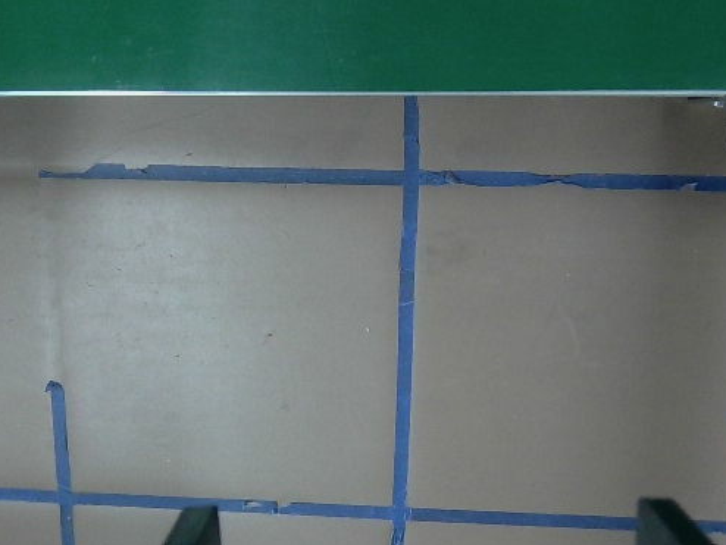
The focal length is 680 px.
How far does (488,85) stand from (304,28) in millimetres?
102

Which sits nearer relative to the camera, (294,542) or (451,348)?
(451,348)

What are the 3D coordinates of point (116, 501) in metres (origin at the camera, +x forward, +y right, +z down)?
(0.504, -0.180, 0.168)

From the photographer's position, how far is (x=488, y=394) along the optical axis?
0.469 meters

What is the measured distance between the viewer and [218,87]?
37.0 cm

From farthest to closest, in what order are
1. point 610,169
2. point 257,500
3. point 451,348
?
1. point 257,500
2. point 451,348
3. point 610,169

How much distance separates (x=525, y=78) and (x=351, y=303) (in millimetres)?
187

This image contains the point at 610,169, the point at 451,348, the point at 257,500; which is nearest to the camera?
the point at 610,169

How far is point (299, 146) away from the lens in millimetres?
446

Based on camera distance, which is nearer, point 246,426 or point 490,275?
point 490,275

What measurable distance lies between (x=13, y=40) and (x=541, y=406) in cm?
39.3

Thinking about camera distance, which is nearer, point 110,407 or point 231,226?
point 231,226

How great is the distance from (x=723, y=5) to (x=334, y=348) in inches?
12.03

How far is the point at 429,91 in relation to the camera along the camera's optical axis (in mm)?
362

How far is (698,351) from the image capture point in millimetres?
454

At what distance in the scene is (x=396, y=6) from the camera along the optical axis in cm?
35.6

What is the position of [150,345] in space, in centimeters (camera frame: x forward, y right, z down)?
(48.0, -14.8, 5.1)

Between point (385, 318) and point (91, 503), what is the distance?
259 millimetres

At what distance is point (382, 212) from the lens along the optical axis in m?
0.451

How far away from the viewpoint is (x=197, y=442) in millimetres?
491

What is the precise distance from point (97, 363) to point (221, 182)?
157 millimetres

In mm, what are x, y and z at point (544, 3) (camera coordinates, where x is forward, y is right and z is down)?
(351, 94, -139)

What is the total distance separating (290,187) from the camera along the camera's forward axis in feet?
1.482
